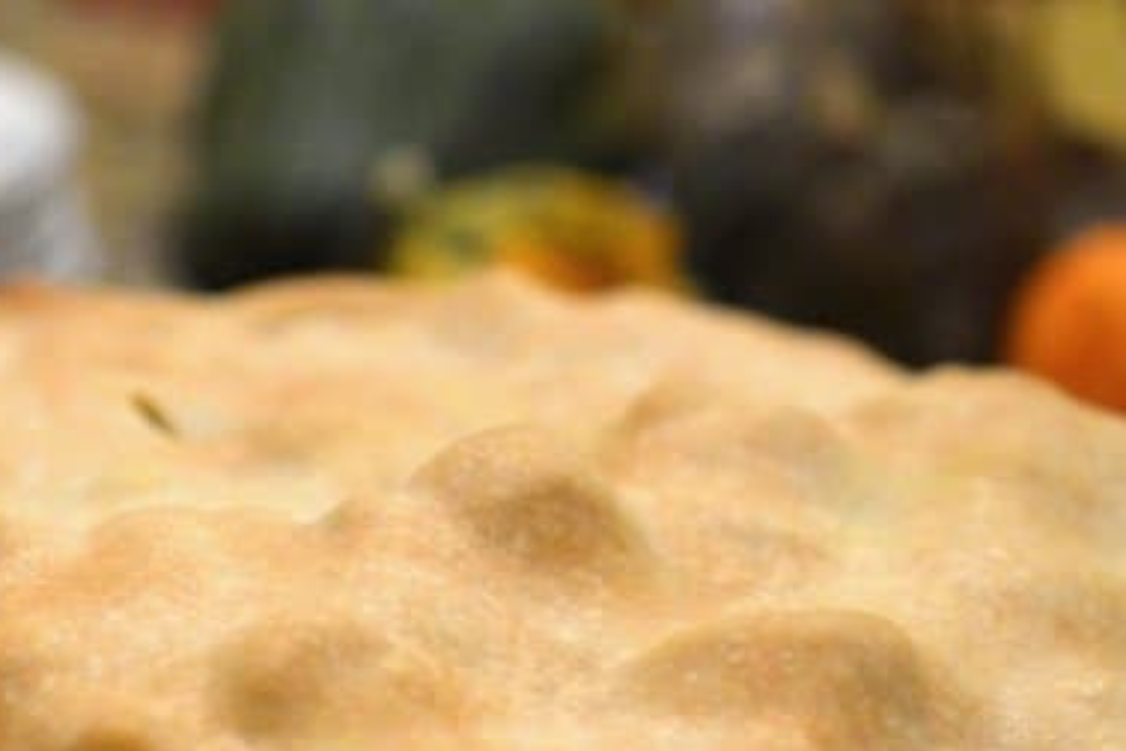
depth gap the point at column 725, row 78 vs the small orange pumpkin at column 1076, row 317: 23 cm
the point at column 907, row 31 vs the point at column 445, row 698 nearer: the point at column 445, row 698
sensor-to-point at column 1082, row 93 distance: 150 cm
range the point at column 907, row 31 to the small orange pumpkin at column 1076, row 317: 25 cm
